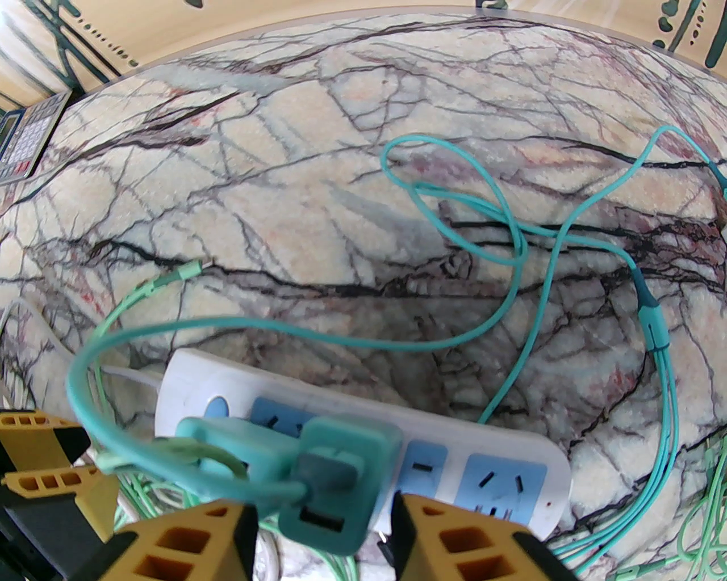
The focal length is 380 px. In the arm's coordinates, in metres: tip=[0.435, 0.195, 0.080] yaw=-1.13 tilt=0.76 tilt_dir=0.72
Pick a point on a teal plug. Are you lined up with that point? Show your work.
Teal plug: at (349, 454)
Spot straight below the gripper: (345, 474)
Error right in the image ≈ 0.000 m
Error up in the image ≈ 0.005 m
Image right, in the arm's axes = (cos(yaw), sin(yaw)) = (cos(-1.13), sin(-1.13)) = (0.427, -0.904)
Image up, in the arm's axes = (-sin(yaw), cos(yaw)) = (0.904, 0.427)
Move = error right × image right + error up × image up = 0.000 × (0.427, -0.904) + 0.005 × (0.904, 0.427) = (0.005, 0.002) m
Target = tip + move = (0.435, 0.195) + (0.005, 0.002) = (0.440, 0.197) m
Distance to move = √(0.005² + 0.002²) = 0.005 m
Lined up (within 0.02 m)? 0.005 < 0.02, so yes
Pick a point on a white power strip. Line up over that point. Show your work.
White power strip: at (197, 378)
Spot straight below the gripper: (345, 474)
Error right in the image ≈ -0.076 m
Error up in the image ≈ 0.028 m
Image right, in the arm's axes = (cos(yaw), sin(yaw)) = (cos(-1.13), sin(-1.13)) = (0.427, -0.904)
Image up, in the arm's axes = (-sin(yaw), cos(yaw)) = (0.904, 0.427)
Move = error right × image right + error up × image up = -0.076 × (0.427, -0.904) + 0.028 × (0.904, 0.427) = (-0.007, 0.081) m
Target = tip + move = (0.435, 0.195) + (-0.007, 0.081) = (0.428, 0.276) m
Distance to move = √((-0.007)² + 0.081²) = 0.081 m
Lined up before the move (within 0.02 m)? 0.081 ≥ 0.02, so no
